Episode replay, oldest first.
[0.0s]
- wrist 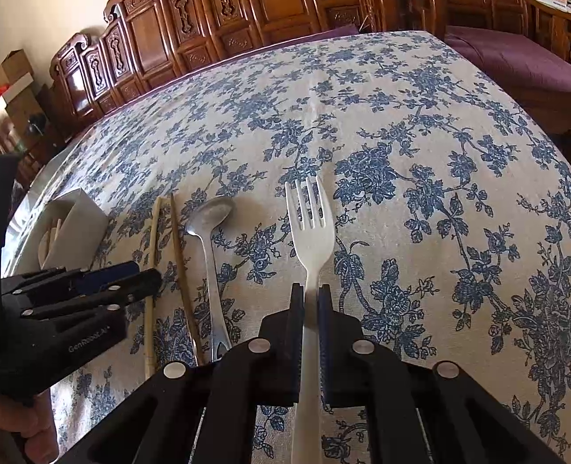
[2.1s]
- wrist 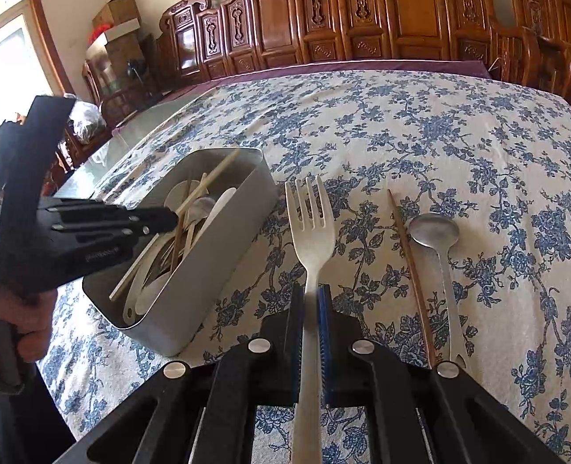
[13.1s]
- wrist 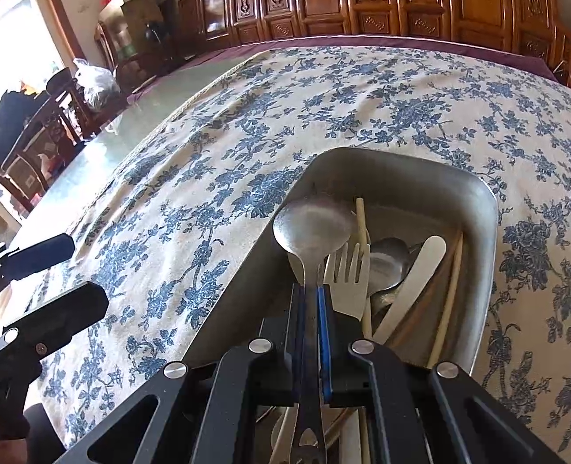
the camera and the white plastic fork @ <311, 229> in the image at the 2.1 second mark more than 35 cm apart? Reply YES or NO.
NO
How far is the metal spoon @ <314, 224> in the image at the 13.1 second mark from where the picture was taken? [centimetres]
14.9 cm
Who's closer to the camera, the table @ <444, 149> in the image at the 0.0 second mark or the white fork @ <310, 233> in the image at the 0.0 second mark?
The white fork
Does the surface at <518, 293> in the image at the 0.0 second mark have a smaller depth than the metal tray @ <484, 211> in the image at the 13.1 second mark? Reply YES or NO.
YES
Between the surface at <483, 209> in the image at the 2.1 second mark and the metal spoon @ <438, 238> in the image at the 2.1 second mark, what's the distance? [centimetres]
6.3 cm
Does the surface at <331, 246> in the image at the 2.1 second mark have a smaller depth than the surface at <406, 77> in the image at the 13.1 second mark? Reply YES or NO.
YES
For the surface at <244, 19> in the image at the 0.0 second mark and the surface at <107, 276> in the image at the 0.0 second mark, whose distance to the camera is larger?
The surface at <244, 19> in the image at the 0.0 second mark
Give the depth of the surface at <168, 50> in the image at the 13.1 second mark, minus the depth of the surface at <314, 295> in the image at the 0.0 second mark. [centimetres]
122.8 cm
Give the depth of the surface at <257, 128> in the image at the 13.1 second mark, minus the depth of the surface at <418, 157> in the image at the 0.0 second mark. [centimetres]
13.9 cm
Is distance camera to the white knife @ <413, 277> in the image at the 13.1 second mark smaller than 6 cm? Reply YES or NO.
NO
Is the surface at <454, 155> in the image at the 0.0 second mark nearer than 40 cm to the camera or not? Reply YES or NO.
YES
